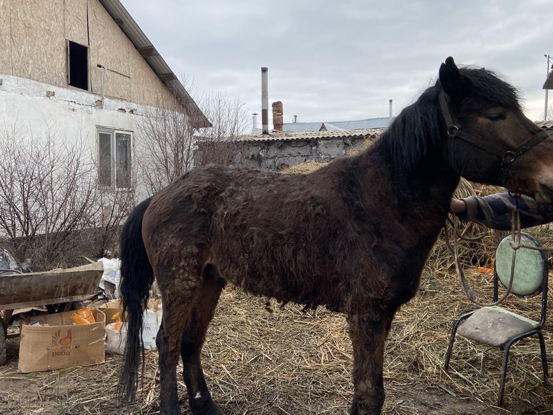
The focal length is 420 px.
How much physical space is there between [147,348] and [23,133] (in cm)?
683

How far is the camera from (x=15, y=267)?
6392 millimetres

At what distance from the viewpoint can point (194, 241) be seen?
290cm

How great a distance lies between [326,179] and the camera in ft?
8.83

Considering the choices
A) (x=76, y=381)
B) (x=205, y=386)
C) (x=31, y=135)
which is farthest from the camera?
(x=31, y=135)

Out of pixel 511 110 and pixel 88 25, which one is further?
pixel 88 25

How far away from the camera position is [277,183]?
2.84 metres

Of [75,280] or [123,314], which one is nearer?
[123,314]

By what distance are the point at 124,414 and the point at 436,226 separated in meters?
2.68

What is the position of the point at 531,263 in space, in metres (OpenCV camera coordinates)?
(2.11, 0.46, 3.47)

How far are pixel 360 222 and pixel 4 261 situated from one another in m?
5.88

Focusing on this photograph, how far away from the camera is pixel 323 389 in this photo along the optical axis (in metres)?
3.61

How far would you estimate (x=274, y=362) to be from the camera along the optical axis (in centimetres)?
418

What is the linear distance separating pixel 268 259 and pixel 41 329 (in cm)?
270

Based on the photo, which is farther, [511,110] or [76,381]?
[76,381]

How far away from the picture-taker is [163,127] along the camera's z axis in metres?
11.3

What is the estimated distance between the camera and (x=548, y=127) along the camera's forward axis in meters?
9.64

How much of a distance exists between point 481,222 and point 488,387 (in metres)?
1.67

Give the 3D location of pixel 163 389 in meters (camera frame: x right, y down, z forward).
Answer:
(-0.79, 1.27, 3.01)

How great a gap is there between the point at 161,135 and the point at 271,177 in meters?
8.97

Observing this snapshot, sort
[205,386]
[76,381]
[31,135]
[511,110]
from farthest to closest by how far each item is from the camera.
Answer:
[31,135]
[76,381]
[205,386]
[511,110]

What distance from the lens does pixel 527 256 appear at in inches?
138

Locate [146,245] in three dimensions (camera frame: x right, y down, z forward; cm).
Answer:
(-96, 28, 316)
